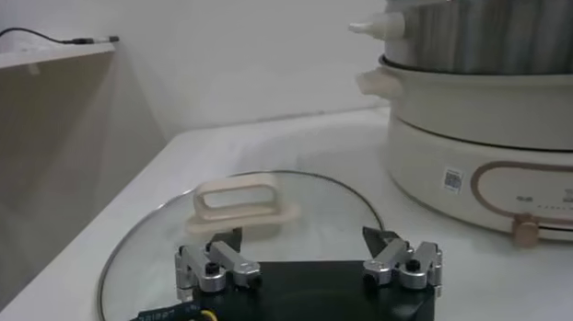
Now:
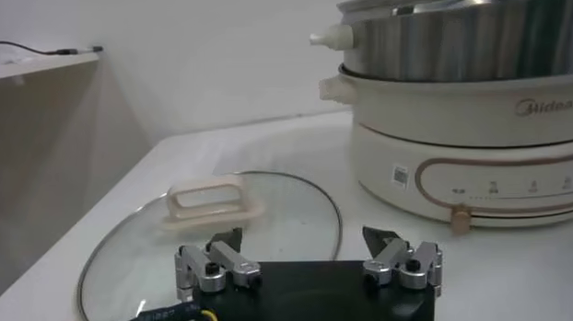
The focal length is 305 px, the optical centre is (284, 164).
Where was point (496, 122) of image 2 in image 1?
out of view
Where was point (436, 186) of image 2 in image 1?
[496, 192]
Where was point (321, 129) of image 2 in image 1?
[346, 127]
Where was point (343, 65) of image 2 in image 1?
[383, 57]
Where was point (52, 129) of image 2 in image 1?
[66, 121]
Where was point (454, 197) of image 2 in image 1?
[519, 205]
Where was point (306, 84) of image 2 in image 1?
[329, 80]
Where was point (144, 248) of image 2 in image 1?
[166, 251]
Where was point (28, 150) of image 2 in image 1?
[40, 142]
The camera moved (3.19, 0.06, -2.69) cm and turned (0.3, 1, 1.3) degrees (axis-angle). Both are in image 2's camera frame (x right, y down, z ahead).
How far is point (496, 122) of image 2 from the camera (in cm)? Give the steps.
Same point in image 1: out of view, so can't triangulate
Depth ≈ 23.6 cm
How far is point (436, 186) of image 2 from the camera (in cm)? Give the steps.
Same point in image 1: (496, 192)
Lens distortion: small
Corrected for the turn = (496, 192) rotated by (-0.3, -1, -1.3) degrees = (489, 189)
Parallax in x = 489 − 436 = 53 px
Pixels from centre = 489 − 284 = 205 px
Depth = (focal length × move right − pixels from centre × move ahead) ÷ parallax = (305 × 3.19 − 205 × (-2.69)) ÷ 53 = (972.95 − (-551.45)) ÷ 53 = 1524.4 ÷ 53 = 28.8 cm
